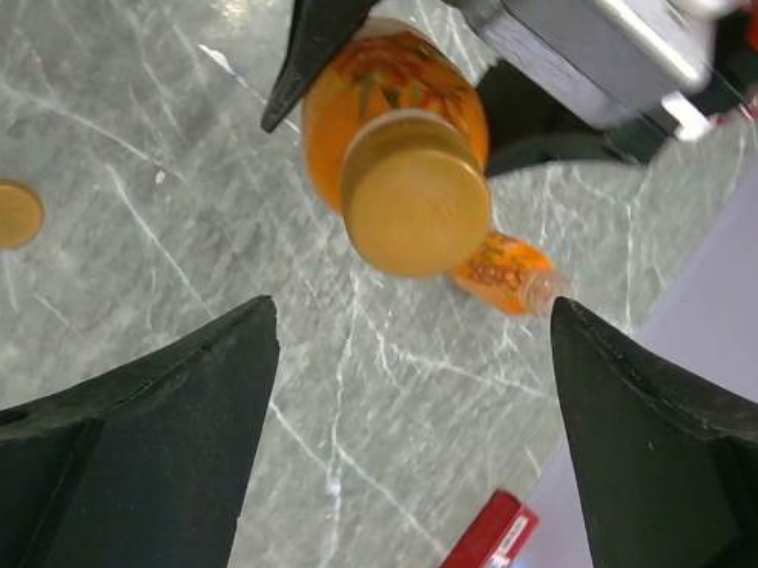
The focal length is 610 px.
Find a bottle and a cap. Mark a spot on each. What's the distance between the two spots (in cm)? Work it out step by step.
Bottle: pixel (396, 140), depth ≈ 15.7 cm
Cap: pixel (413, 186), depth ≈ 15.4 cm
Offset across the image ≈ 1.3 cm
Depth offset = 15.7 - 15.4 = 0.3 cm
Distance = sqrt(offset across the image^2 + depth offset^2) = sqrt(1.3^2 + 0.3^2) = 1.3 cm
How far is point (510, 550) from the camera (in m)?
0.680
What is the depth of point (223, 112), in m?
0.411
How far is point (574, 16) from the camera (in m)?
0.097
